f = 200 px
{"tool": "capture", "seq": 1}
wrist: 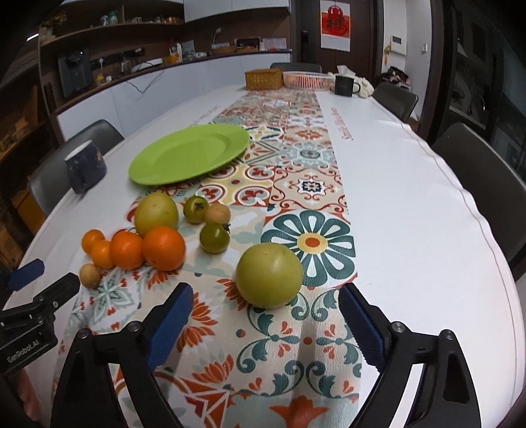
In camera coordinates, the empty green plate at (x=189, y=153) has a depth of 32.7 cm.
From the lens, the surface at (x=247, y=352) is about 12.6 cm away.
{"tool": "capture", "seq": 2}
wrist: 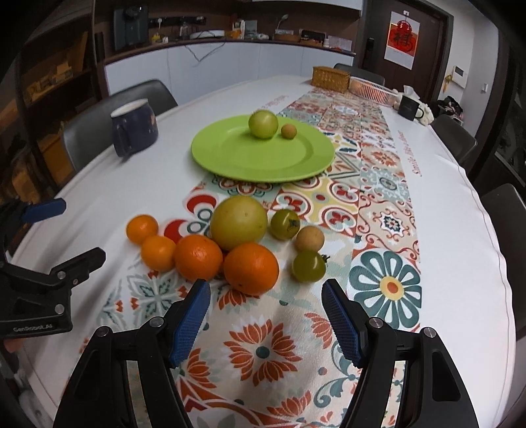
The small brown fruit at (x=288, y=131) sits 31.2 cm from the camera.
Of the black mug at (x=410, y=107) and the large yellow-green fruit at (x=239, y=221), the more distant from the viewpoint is the black mug.
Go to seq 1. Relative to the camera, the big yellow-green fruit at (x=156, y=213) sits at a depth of 17.2 cm.
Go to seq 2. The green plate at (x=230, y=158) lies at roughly 27.8 cm from the camera.
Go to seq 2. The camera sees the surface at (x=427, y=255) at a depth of 19.2 cm.
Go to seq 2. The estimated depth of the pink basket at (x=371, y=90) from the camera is 65.8 cm.
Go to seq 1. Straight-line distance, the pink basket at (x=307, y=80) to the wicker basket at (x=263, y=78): 20.4 cm.
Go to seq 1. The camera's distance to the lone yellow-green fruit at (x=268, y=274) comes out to 12.8 cm.
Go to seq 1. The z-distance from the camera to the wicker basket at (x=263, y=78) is 73.9 cm.
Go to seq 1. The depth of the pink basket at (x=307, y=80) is 74.1 cm.
